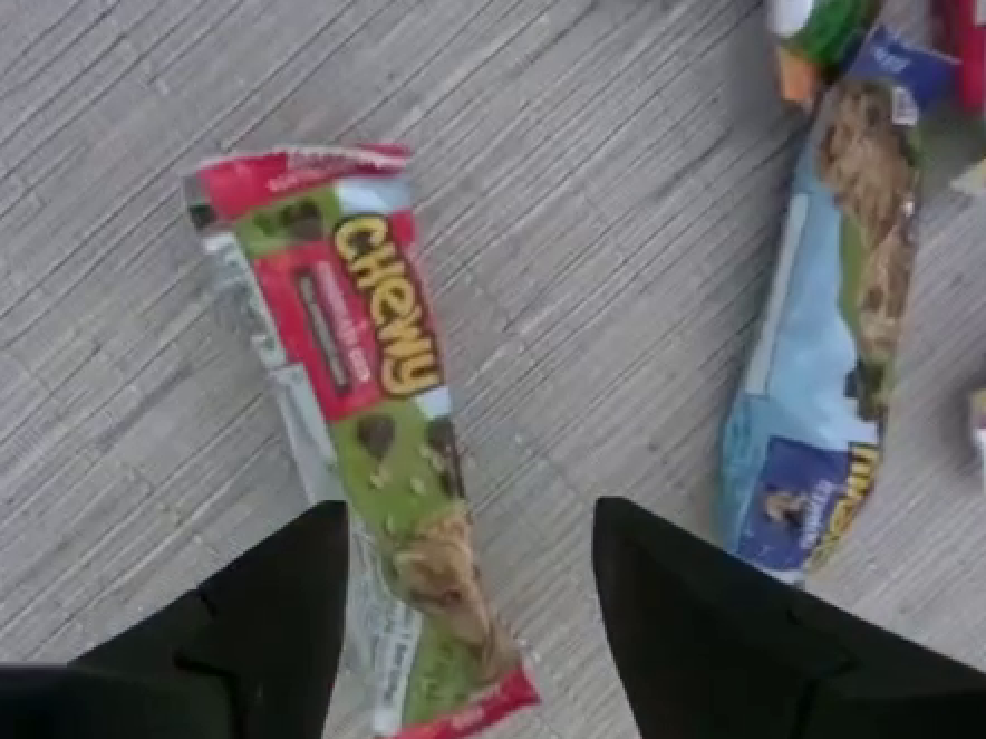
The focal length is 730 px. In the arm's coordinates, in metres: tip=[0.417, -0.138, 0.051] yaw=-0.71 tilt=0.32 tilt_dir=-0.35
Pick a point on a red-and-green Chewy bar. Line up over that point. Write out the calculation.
Red-and-green Chewy bar: pixel (360, 402)
Where the gripper would land: (407, 463)
Gap right in the image ≈ -0.010 m
Gap up in the image ≈ 0.013 m
Image right, in the arm's axes = (cos(yaw), sin(yaw)) = (cos(-0.71), sin(-0.71)) = (0.758, -0.652)
Image up, in the arm's axes = (-sin(yaw), cos(yaw)) = (0.652, 0.758)
Move = gap right * image right + gap up * image up = -0.010 * (0.758, -0.652) + 0.013 * (0.652, 0.758) = (0.001, 0.016) m
New position = tip + move = (0.417, -0.138) + (0.001, 0.016) = (0.418, -0.122) m
Distance to move = sqrt(0.001^2 + 0.016^2) = 0.016 m
Already lined up (within 0.02 m)? 0.016 < 0.02, so yes
